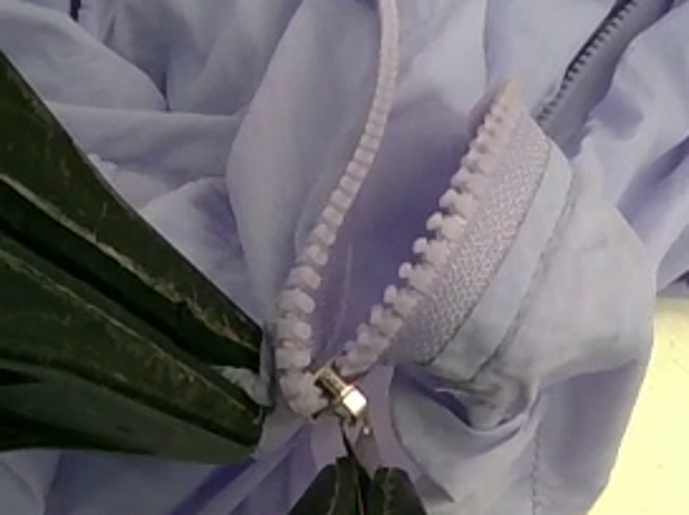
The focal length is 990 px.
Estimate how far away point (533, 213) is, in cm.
13.7
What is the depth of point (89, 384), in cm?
10.7
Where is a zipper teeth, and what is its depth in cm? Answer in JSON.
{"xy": [432, 258], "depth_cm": 12.9}
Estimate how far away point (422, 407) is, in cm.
14.7
